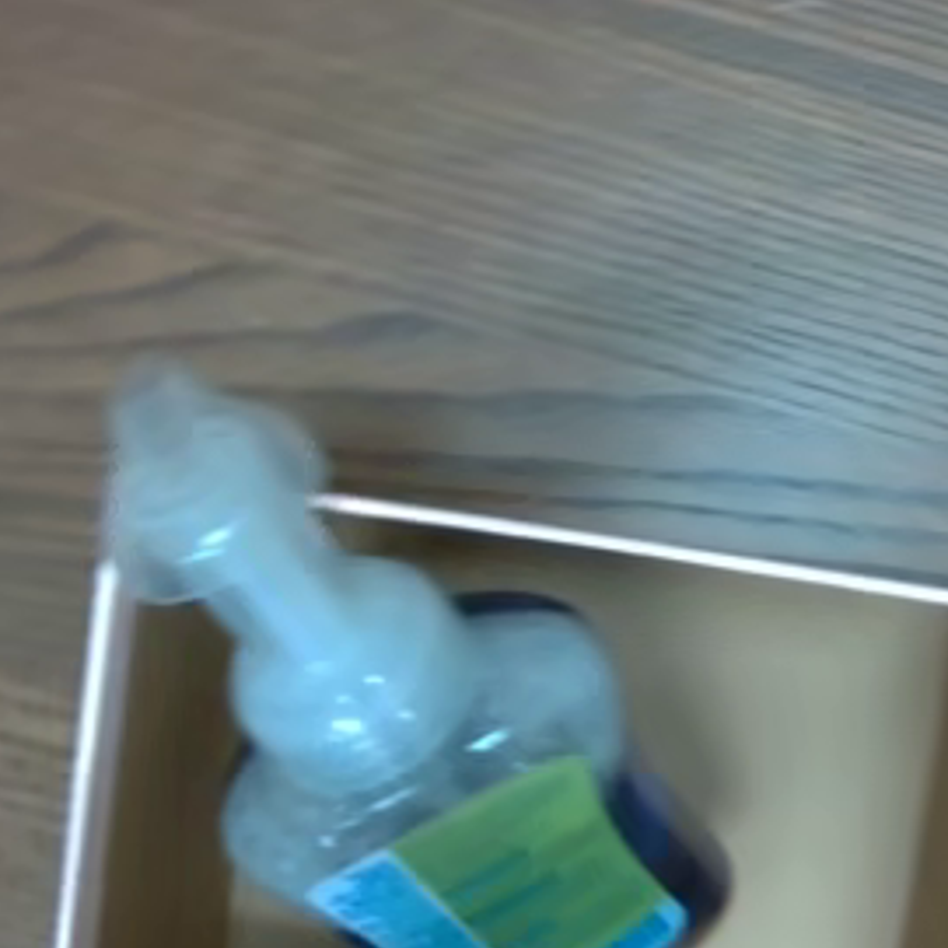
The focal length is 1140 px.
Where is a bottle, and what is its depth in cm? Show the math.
Position in the image: (442, 809)
Edges: (248, 876), (458, 600)
Span in the image = sqrt((458 - 248)^2 + (876 - 600)^2) = 347 px
Physical span ≈ 6.4 cm
Depth = focal length * physical span / span in the image = 1140 * 6.4 / 347 = 21.0 cm
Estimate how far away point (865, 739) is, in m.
0.307
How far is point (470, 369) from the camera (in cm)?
29.5
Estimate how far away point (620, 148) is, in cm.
29.3
